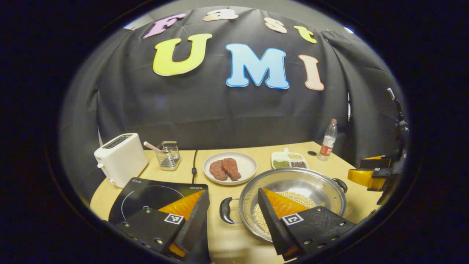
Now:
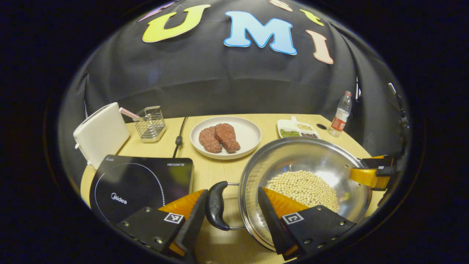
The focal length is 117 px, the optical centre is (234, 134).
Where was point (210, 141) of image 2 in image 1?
[218, 172]
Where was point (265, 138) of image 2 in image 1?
[260, 169]
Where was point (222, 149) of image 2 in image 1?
[228, 178]
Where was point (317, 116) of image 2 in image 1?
[309, 143]
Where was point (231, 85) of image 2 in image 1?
[233, 124]
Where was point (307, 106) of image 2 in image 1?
[299, 135]
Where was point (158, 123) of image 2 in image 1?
[174, 155]
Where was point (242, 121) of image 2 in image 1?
[242, 156]
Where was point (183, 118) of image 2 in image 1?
[194, 152]
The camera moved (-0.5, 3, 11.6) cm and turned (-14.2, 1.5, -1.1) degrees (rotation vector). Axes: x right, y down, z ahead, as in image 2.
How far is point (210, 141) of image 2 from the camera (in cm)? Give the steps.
In image 1: (218, 172)
Lens distortion: too large to triangulate
Depth ≈ 33.5 cm
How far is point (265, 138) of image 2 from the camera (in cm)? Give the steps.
In image 1: (260, 169)
Lens distortion: too large to triangulate
Depth ≈ 37.5 cm
